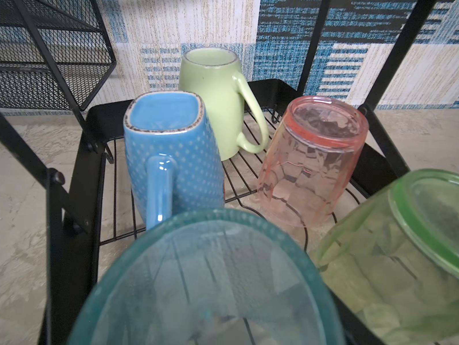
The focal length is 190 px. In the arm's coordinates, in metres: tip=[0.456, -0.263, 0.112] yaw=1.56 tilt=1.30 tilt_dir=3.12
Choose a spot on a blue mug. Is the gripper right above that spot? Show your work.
Blue mug: at (172, 155)
Where the gripper would land: (220, 322)
Offset right in the picture ≈ -0.032 m
Offset up in the picture ≈ 0.047 m
Picture right, in the arm's axes = (cos(yaw), sin(yaw)) = (cos(1.56), sin(1.56)) = (0.011, 1.000)
Picture up, in the arm's axes = (-sin(yaw), cos(yaw)) = (-1.000, 0.011)
Move = offset right * picture right + offset up * picture up = -0.032 * (0.011, 1.000) + 0.047 * (-1.000, 0.011) = (-0.047, -0.031) m
Goal = tip + move = (0.456, -0.263) + (-0.047, -0.031) = (0.409, -0.294) m
Distance to move = sqrt((-0.047)^2 + (-0.031)^2) = 0.056 m
Lined up (within 0.02 m)? 0.056 >= 0.02, so no
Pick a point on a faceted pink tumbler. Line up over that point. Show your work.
Faceted pink tumbler: at (318, 141)
Where the gripper would land: (220, 322)
Offset right in the picture ≈ 0.064 m
Offset up in the picture ≈ 0.075 m
Picture right, in the arm's axes = (cos(yaw), sin(yaw)) = (cos(1.56), sin(1.56)) = (0.011, 1.000)
Picture up, in the arm's axes = (-sin(yaw), cos(yaw)) = (-1.000, 0.011)
Move = offset right * picture right + offset up * picture up = 0.064 * (0.011, 1.000) + 0.075 * (-1.000, 0.011) = (-0.074, 0.065) m
Goal = tip + move = (0.456, -0.263) + (-0.074, 0.065) = (0.382, -0.198) m
Distance to move = sqrt((-0.074)^2 + 0.065^2) = 0.098 m
Lined up already (within 0.02 m)? 0.098 >= 0.02, so no
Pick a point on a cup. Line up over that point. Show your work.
Cup: at (210, 76)
Where the gripper would land: (220, 322)
Offset right in the picture ≈ -0.016 m
Offset up in the picture ≈ 0.148 m
Picture right, in the arm's axes = (cos(yaw), sin(yaw)) = (cos(1.56), sin(1.56)) = (0.011, 1.000)
Picture up, in the arm's axes = (-sin(yaw), cos(yaw)) = (-1.000, 0.011)
Move = offset right * picture right + offset up * picture up = -0.016 * (0.011, 1.000) + 0.148 * (-1.000, 0.011) = (-0.148, -0.014) m
Goal = tip + move = (0.456, -0.263) + (-0.148, -0.014) = (0.308, -0.277) m
Distance to move = sqrt((-0.148)^2 + (-0.014)^2) = 0.149 m
Lined up already (within 0.02 m)? 0.149 >= 0.02, so no
